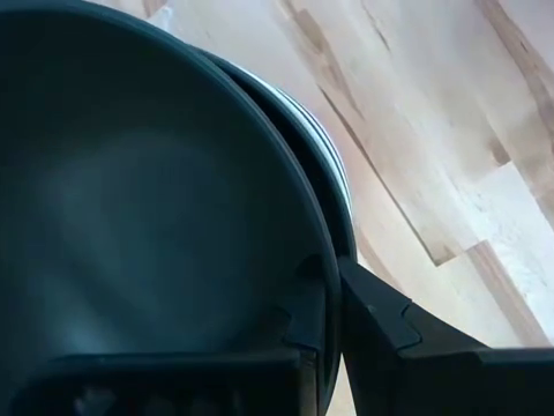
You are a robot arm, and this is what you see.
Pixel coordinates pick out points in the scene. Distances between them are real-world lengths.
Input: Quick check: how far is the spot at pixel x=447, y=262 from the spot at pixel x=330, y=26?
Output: 20.0 centimeters
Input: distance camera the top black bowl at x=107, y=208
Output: 14.0 centimeters
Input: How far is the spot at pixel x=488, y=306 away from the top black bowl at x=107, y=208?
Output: 28.6 centimeters
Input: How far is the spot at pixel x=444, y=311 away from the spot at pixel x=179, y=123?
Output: 26.6 centimeters
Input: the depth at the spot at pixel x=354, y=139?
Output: 28.1 centimeters
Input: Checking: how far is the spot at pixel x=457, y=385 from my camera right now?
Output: 4.2 centimeters
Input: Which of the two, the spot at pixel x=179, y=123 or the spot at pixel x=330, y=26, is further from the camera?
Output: the spot at pixel x=330, y=26
